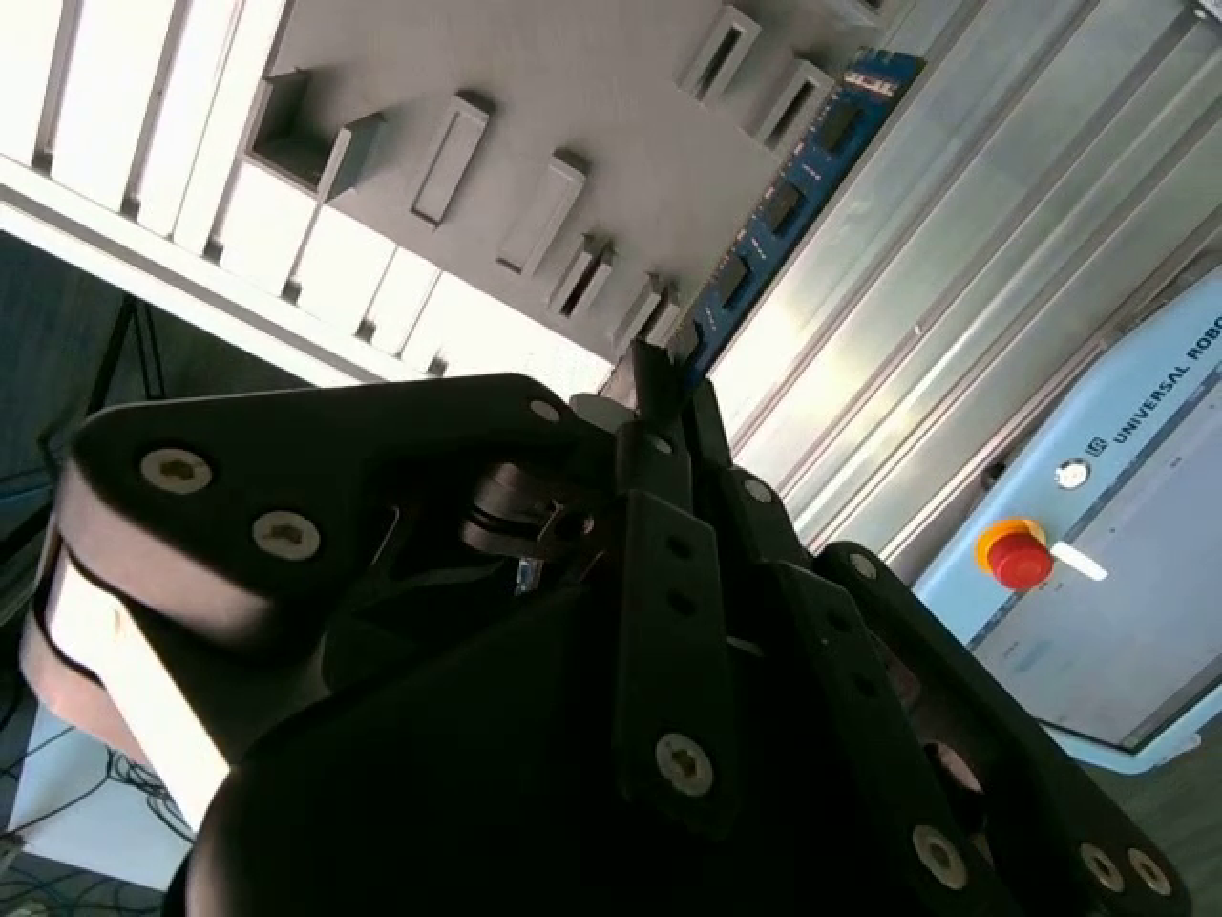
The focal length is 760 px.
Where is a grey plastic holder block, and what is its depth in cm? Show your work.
Position in the image: (531, 234)
Edge pixels: (512, 268), (576, 159)
Span in pixels = √((576 - 512)² + (268 - 159)²) = 126 px
Physical span ≈ 5.5 cm
Distance from the camera = focal length · physical span / span in pixels = 760 · 5.5 / 126 = 33.2 cm
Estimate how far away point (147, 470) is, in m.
0.073
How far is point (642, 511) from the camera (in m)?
0.100
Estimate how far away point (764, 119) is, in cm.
30.9
